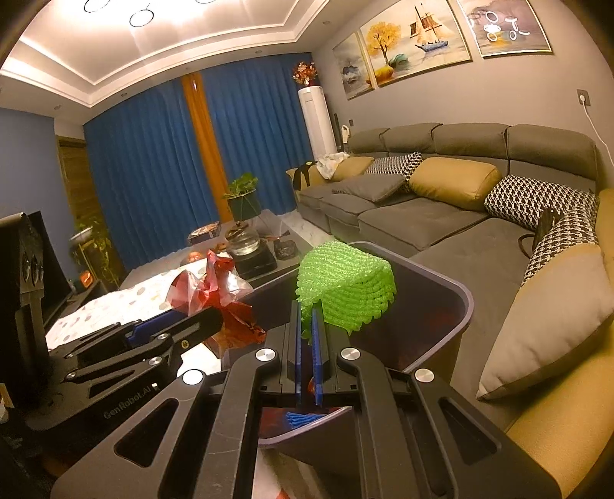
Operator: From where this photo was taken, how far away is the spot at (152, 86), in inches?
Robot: about 87.2 in
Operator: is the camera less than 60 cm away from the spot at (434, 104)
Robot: no
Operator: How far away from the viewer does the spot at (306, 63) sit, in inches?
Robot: about 105.8 in
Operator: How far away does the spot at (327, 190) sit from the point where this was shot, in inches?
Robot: about 87.1 in
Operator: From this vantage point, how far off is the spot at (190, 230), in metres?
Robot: about 3.053 m
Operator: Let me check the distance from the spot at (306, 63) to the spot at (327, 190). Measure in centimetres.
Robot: about 224.6 cm
